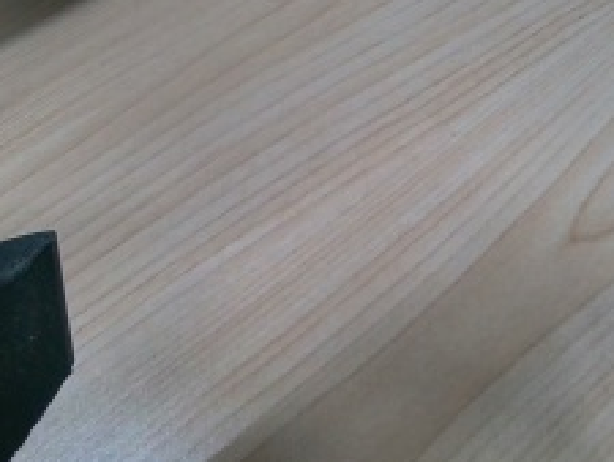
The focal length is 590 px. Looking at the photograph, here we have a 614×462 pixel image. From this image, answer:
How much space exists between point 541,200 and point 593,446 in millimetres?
99

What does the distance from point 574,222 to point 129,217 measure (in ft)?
0.626

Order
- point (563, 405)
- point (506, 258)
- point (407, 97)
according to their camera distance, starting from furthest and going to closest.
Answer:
1. point (407, 97)
2. point (506, 258)
3. point (563, 405)

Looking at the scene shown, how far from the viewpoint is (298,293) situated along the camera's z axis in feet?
0.771

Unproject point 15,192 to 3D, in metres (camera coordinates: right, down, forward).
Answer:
(-0.146, -0.019, 0.291)

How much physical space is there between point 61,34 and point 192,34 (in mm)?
91

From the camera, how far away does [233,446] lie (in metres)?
0.202

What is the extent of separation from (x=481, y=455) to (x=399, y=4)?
0.251m

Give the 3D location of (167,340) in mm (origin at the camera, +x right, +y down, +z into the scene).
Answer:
(-54, 42, 230)

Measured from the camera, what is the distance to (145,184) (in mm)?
282

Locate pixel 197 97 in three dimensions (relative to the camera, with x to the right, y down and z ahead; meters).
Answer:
(-0.059, -0.072, 0.316)

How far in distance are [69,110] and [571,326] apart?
27.1cm

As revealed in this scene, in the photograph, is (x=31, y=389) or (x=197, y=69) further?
(x=197, y=69)

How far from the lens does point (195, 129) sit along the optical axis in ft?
0.988

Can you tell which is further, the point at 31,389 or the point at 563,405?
the point at 563,405

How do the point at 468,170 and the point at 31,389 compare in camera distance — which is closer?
the point at 31,389

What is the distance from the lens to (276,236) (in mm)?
253

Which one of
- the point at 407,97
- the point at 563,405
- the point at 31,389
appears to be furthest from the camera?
the point at 407,97

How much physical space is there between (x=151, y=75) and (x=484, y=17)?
18.7 centimetres

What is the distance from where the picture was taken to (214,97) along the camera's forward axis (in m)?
0.314

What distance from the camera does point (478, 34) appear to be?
12.37 inches

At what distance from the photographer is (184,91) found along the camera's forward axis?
12.61 inches

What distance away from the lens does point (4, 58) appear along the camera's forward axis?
364 millimetres
